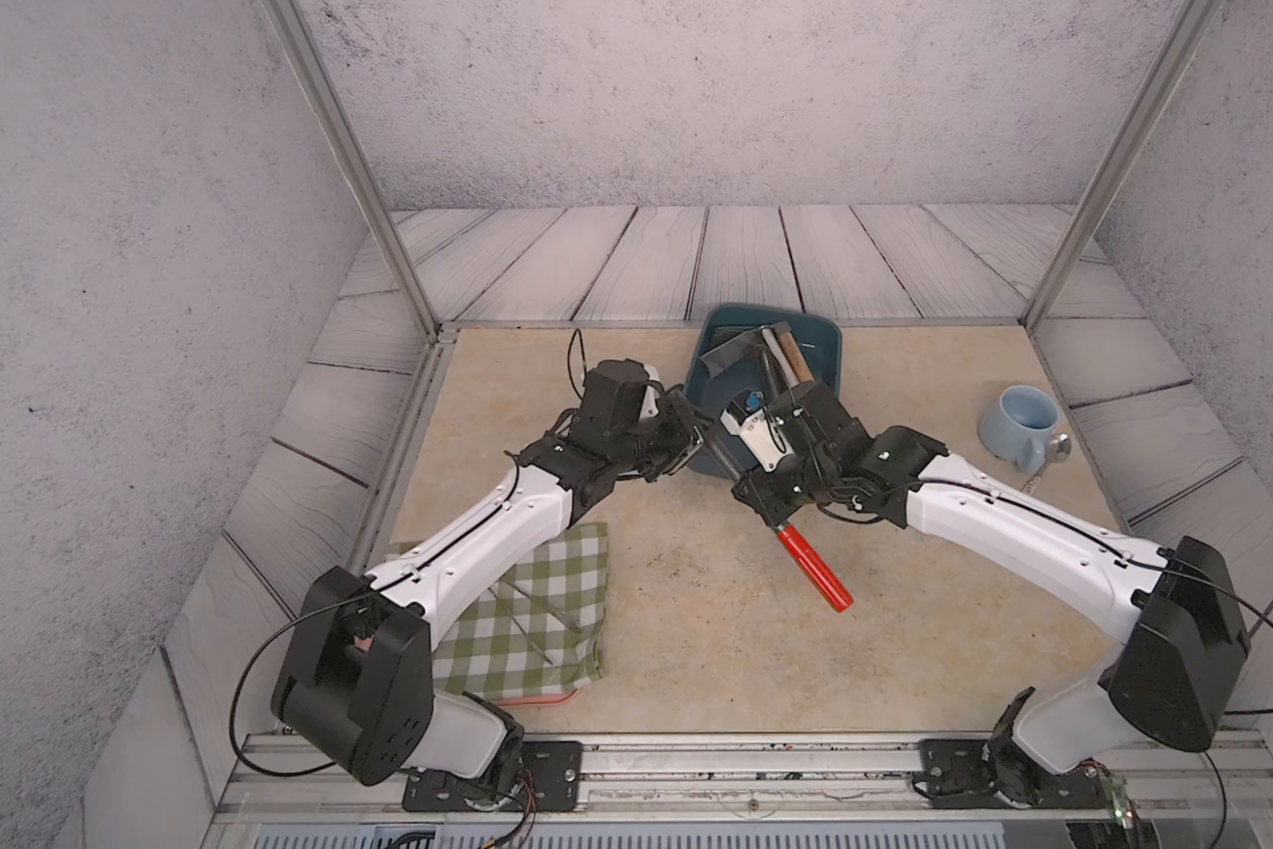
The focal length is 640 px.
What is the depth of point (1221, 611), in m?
0.44
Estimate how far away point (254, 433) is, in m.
0.78
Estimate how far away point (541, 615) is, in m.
0.87
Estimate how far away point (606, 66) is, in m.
0.91
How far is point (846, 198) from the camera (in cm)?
107.5
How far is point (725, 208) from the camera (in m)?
1.08
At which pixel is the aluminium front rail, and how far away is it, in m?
(1168, 772), 0.765 m
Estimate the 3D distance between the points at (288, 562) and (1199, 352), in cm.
125.7
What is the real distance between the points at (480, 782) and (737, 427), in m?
0.44
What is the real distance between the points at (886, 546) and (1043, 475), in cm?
29.9
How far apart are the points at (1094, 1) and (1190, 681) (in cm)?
83.7
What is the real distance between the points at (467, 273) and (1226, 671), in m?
1.15
